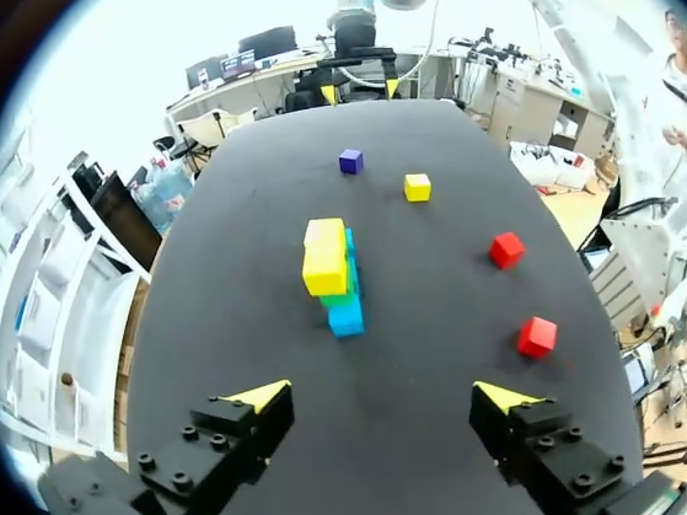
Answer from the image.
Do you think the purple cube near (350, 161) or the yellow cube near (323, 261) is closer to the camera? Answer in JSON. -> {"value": "yellow cube"}
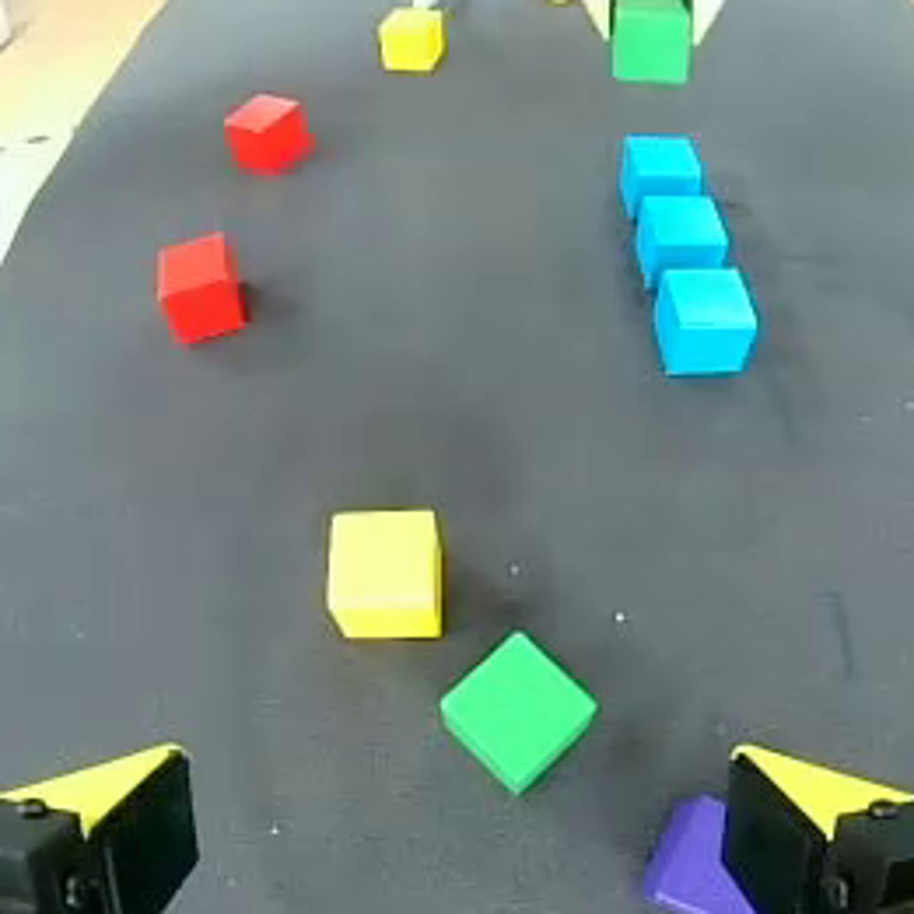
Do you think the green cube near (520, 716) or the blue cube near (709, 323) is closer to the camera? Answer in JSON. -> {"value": "green cube"}
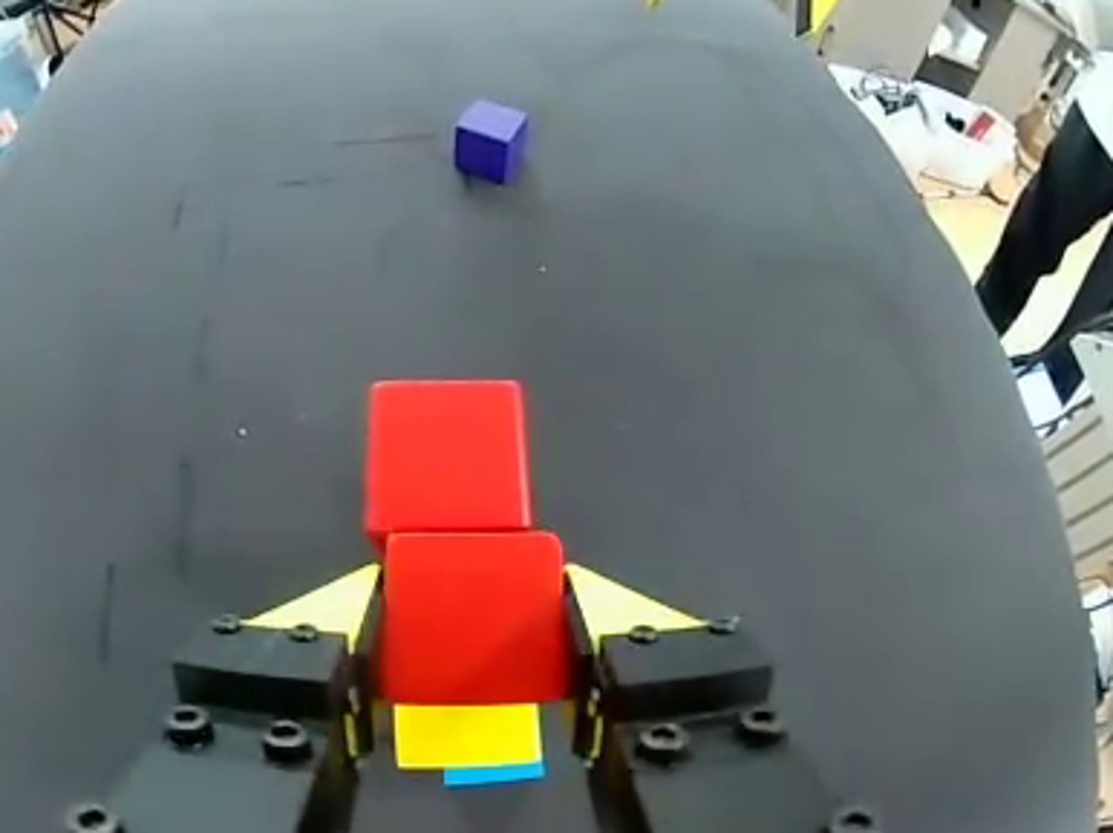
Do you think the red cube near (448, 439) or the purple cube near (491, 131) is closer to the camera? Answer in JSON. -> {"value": "red cube"}
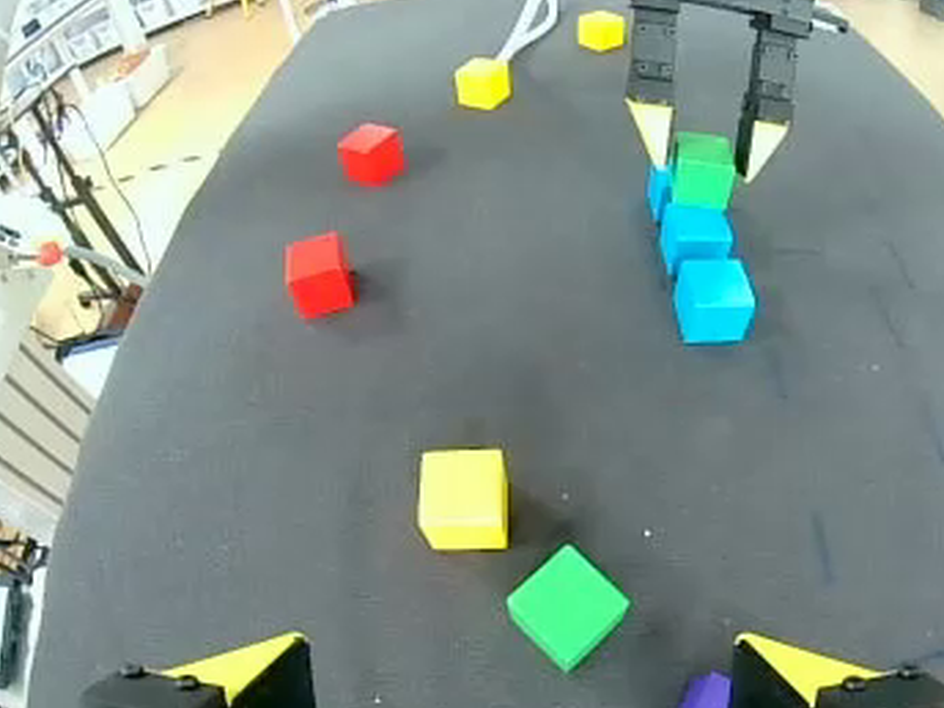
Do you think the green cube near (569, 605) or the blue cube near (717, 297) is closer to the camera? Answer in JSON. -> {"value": "green cube"}
